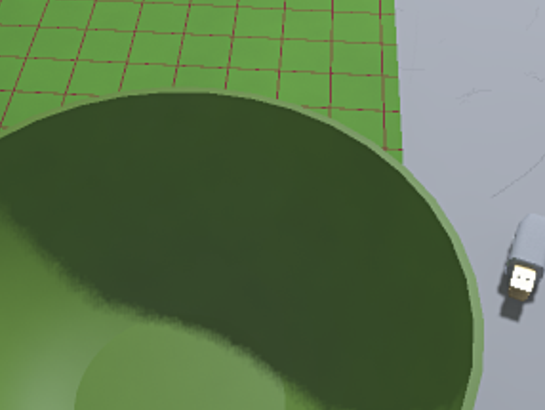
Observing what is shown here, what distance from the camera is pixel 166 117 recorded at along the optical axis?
0.314 m

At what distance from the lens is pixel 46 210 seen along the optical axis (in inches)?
12.28

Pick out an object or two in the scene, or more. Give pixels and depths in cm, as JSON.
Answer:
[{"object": "plug", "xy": [528, 254], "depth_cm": 33.7}, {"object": "bowl", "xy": [161, 328], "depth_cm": 31.7}]

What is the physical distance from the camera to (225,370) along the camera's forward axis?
30.6 centimetres

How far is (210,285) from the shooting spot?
0.328 meters

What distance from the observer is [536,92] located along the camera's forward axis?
0.421 m

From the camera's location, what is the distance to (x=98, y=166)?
0.317 m

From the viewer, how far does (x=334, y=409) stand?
0.291 m
